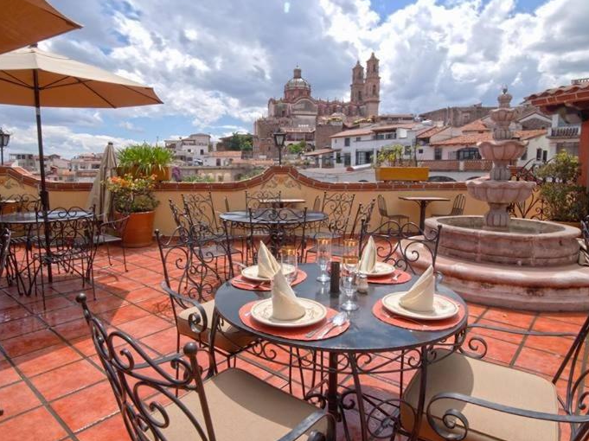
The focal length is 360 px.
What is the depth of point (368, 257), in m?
2.006
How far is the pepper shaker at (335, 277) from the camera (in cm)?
172.0
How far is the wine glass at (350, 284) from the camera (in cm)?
169.4
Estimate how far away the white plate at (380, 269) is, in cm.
199.6
